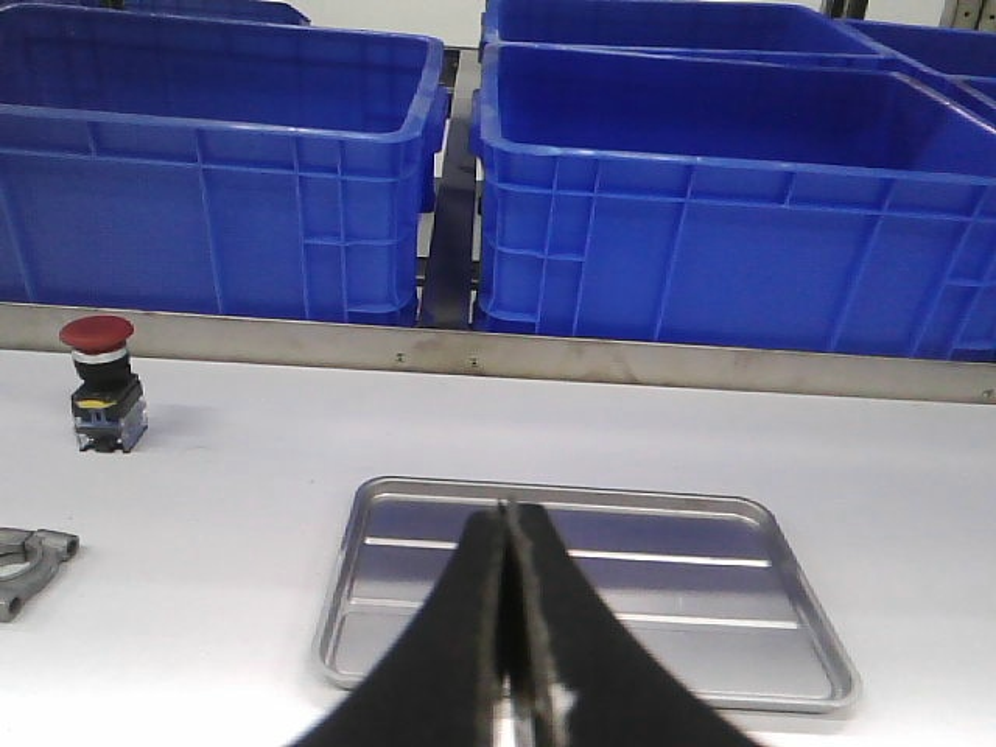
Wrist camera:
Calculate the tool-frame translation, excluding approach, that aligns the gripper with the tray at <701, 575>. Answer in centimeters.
10.3 to the right; 17.6 down
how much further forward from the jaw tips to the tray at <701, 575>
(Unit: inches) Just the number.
9.3
